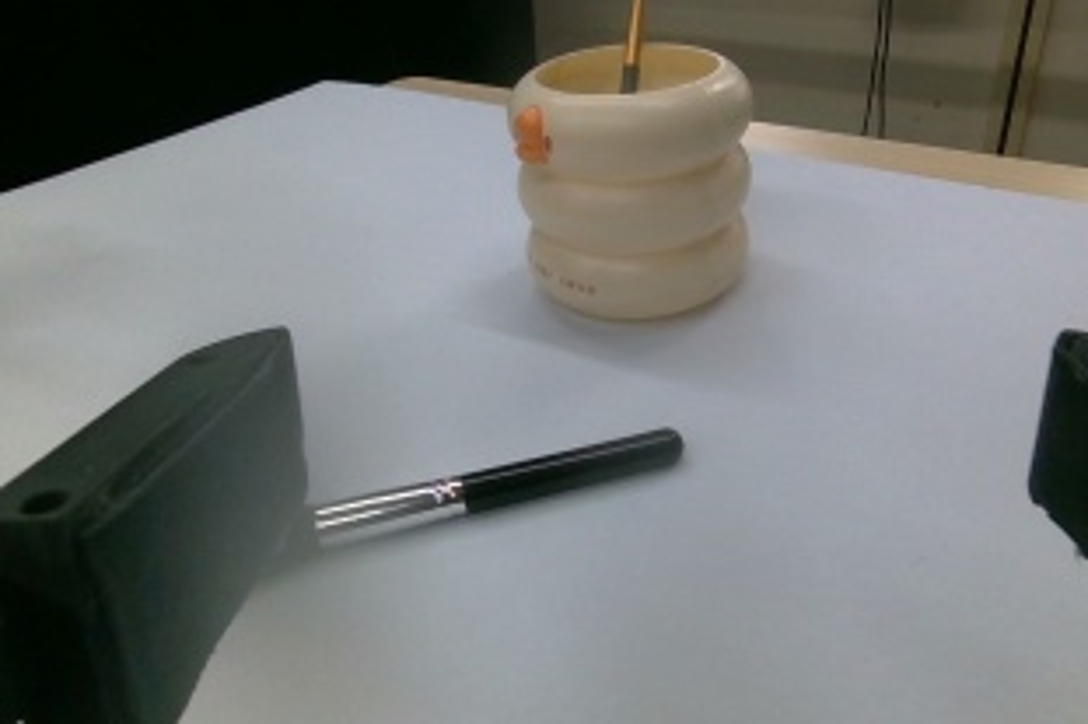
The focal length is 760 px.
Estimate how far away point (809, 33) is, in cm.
148.8
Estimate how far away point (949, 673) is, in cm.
18.8
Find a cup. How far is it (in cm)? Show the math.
Position in the image: (638, 169)
Edge pixels: (519, 180), (750, 180)
Size in pixels = 750 - 519 = 231 px
Actual size: about 9.6 cm
Distance from the camera = focal length * actual size / size in pixels = 760 * 9.6 / 231 = 31.6 cm
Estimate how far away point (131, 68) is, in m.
0.990
